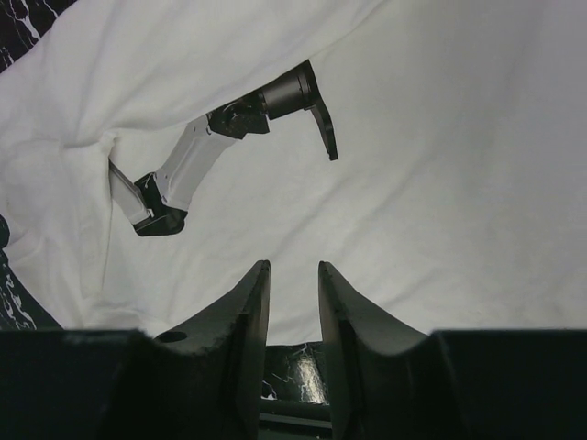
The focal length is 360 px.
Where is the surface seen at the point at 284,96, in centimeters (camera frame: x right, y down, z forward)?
(-0.9, -9.1, 25.8)

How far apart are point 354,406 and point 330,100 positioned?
21.7cm

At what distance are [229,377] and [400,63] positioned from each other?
0.214 m

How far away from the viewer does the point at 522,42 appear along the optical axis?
19.2 centimetres

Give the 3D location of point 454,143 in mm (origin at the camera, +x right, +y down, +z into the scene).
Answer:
(98, -50, 223)

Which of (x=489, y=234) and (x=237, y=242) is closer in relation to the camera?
(x=489, y=234)

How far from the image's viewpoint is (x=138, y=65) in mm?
296

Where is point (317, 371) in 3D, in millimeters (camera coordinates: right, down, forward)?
(19, 140, 339)

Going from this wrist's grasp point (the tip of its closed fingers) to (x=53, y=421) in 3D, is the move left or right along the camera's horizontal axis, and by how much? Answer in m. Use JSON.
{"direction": "left", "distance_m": 0.019}

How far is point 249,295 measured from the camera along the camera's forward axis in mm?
106

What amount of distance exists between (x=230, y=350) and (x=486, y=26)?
0.719 ft

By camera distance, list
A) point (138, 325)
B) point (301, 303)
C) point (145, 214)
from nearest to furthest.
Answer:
point (301, 303) < point (145, 214) < point (138, 325)

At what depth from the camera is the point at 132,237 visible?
0.381 metres

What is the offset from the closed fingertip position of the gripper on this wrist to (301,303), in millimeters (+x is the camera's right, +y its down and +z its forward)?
(5, 51, 168)

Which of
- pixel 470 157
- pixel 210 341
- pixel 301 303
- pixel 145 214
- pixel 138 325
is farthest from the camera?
pixel 138 325

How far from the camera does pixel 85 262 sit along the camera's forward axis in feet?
1.387

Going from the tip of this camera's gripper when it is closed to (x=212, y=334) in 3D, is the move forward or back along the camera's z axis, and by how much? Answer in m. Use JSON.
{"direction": "back", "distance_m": 0.072}

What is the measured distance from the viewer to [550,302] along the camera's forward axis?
9.14 inches

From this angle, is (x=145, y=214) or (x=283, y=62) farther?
(x=145, y=214)

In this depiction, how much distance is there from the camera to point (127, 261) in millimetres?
399

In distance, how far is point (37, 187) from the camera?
0.415 metres

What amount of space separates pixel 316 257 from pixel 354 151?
0.301ft

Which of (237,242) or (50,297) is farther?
(50,297)

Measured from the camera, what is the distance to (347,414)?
7.0 cm

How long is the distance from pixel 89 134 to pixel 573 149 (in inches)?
15.26

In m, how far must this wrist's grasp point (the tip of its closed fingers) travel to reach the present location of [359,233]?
0.132

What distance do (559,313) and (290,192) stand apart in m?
0.202
